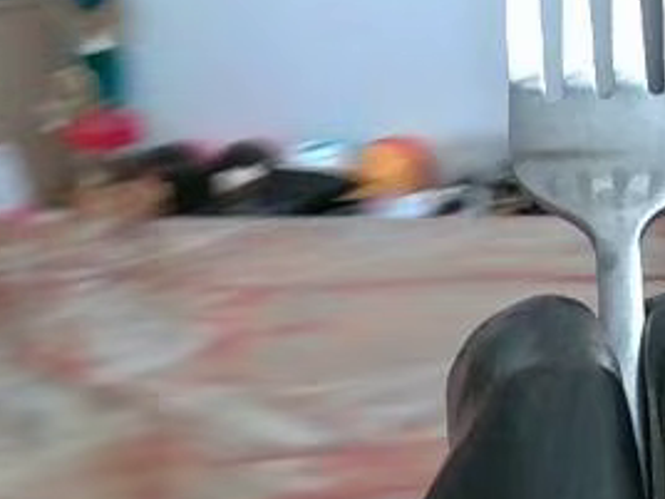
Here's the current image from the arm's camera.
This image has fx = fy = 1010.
[request] How long would a straight line from the fork located at 611,145 to the point at 584,23 be? In centimetres, please. Digits only.
[reply] 1.6
[request] Estimate the distance between the camera and the fork located at 611,145. In centimetres, please. Digits only.
[reply] 11.3
[request] How far off is the point at 167,363 from whoever took this picture? In centimetres, please. Digits only.
[reply] 59.3
